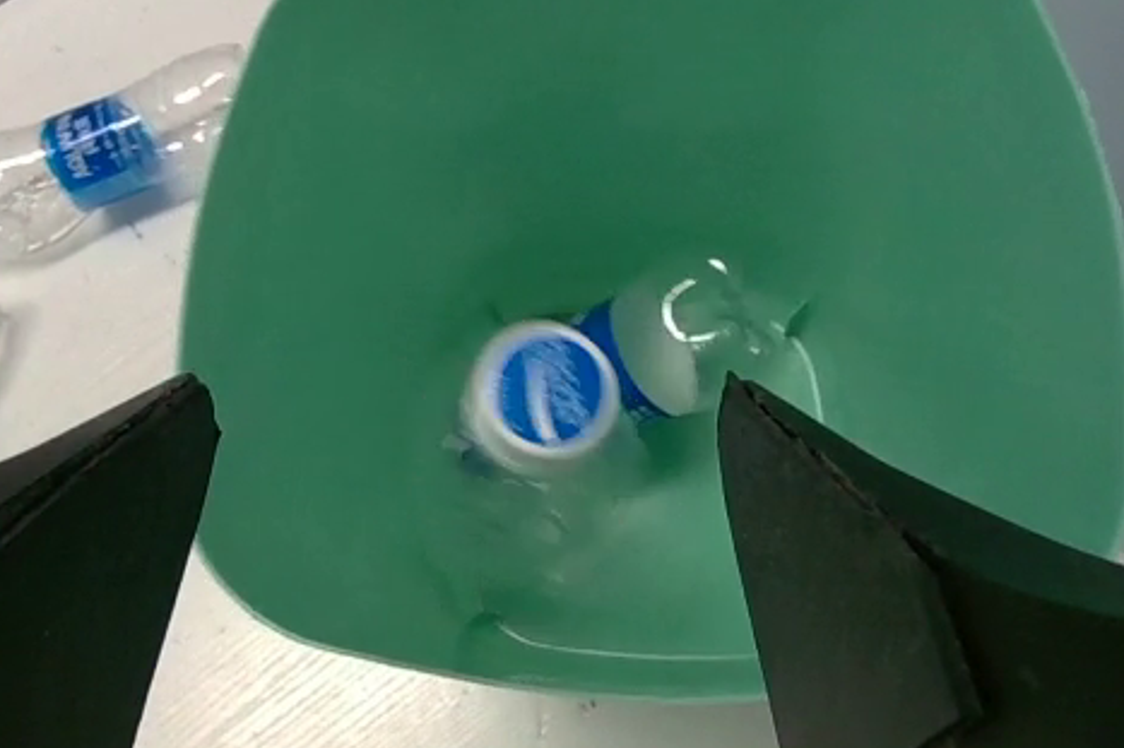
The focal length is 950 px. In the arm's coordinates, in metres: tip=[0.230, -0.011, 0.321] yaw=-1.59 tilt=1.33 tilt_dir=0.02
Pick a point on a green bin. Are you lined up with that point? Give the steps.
Green bin: pixel (511, 102)
Spot straight below the gripper: (598, 617)
Offset right in the image: about -0.013 m
Offset up in the image: about 0.158 m
Image right, in the arm's axes = (cos(yaw), sin(yaw)) = (cos(-1.59), sin(-1.59)) = (-0.019, -1.000)
Image up, in the arm's axes = (-sin(yaw), cos(yaw)) = (1.000, -0.019)
Move = offset right * image right + offset up * image up = -0.013 * (-0.019, -1.000) + 0.158 * (1.000, -0.019) = (0.158, 0.010) m
Target = tip + move = (0.230, -0.011) + (0.158, 0.010) = (0.388, -0.001) m
Length of the move = sqrt(0.158^2 + 0.010^2) = 0.158 m
Lined up (within 0.02 m)? 0.158 >= 0.02, so no
